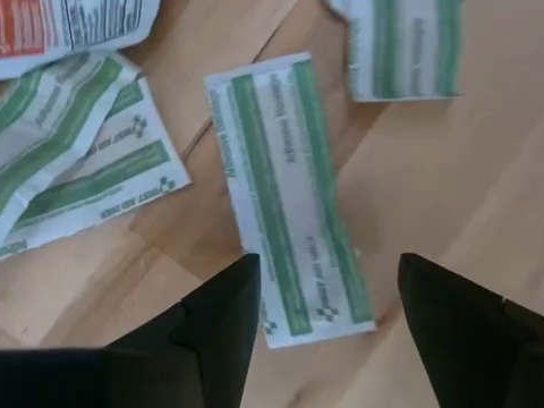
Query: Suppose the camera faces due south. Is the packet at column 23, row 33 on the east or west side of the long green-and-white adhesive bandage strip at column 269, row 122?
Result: East
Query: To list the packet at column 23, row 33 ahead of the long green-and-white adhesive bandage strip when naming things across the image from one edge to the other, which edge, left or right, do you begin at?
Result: Left
